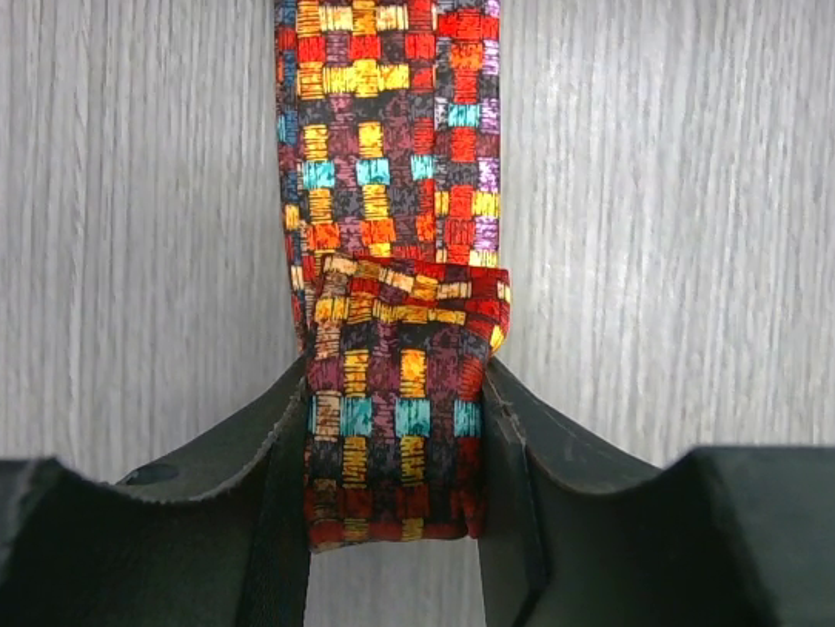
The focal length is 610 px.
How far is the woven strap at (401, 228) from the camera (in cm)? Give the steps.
Real span ≈ 5.2 cm
Edge pixels: (285, 232), (497, 226)
Apparent span = √((497 − 285)² + (232 − 226)²) = 212 px
Depth = focal length × real span / apparent span = 610 × 5.2 / 212 = 15.0 cm
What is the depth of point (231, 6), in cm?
15.2
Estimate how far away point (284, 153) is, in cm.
14.7
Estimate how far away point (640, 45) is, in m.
0.151
